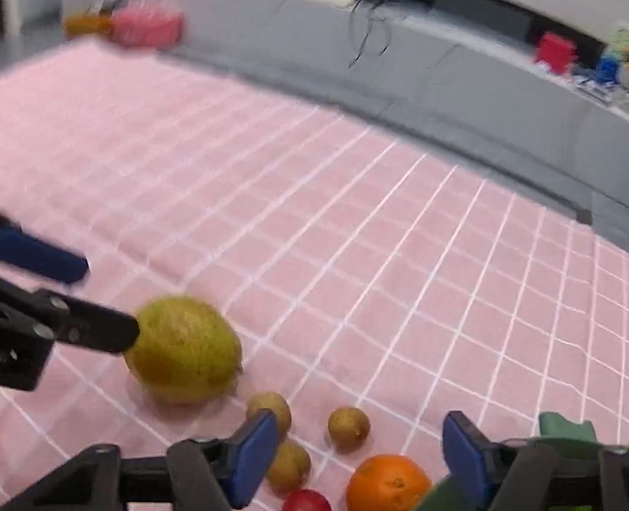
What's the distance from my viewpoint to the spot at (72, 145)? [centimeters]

Around 46.6 cm.

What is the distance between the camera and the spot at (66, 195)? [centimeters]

It's 39.9 cm away.

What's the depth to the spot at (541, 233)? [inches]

About 17.8 in.

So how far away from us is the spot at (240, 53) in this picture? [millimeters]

1813 mm, roughly.

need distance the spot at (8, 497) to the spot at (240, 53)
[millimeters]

Around 1899 mm.

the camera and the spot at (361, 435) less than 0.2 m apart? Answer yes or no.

No.

